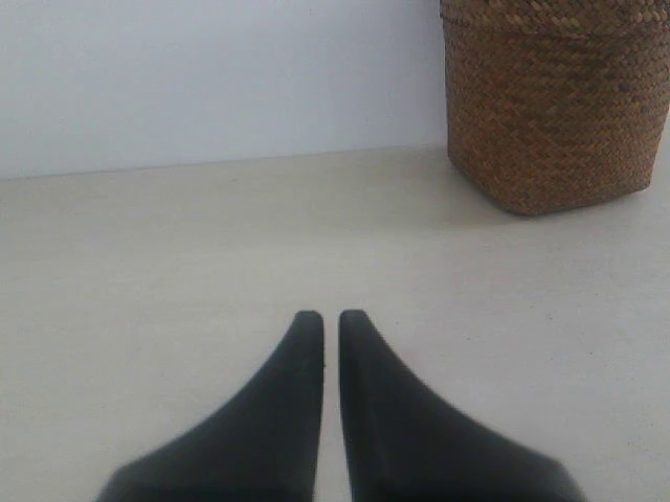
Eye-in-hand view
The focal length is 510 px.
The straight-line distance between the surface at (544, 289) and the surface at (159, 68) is 48.2 cm.
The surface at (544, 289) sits 41.7 cm from the camera.
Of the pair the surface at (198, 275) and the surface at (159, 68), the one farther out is the surface at (159, 68).
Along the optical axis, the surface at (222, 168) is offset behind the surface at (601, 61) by 24.0 cm.
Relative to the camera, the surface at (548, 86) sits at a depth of 43.4 cm.
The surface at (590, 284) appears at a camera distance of 41.8 cm.
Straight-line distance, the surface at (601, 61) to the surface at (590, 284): 18.0 cm.
